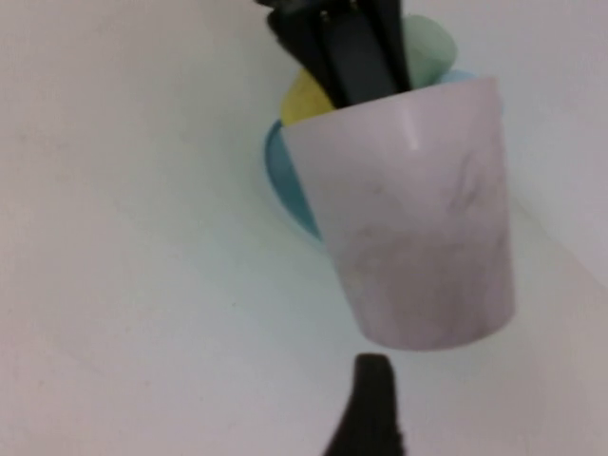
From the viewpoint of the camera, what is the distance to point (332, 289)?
46.8 centimetres

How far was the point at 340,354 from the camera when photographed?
1.429 feet

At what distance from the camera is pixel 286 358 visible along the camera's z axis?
41.7cm

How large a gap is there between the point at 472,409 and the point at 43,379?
1.018 feet

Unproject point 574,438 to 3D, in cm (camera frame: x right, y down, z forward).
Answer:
(22.5, 16.6, 46.9)

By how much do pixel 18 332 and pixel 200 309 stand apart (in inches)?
4.63

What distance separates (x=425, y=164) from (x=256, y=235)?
0.268 metres

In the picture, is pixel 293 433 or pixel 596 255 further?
pixel 596 255

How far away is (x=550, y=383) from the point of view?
1.618ft

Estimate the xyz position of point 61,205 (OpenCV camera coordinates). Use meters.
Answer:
(-0.172, -0.021, 0.424)

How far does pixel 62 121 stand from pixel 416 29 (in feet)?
0.984

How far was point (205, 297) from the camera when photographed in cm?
42.2

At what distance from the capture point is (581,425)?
479mm

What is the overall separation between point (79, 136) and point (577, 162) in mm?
467

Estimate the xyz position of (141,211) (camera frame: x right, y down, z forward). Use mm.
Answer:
(-120, -18, 446)

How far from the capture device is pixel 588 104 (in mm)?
551

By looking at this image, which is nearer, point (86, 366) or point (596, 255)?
point (86, 366)

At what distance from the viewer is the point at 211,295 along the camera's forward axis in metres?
0.425

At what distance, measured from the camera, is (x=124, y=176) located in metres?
0.458

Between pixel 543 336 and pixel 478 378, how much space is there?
96mm
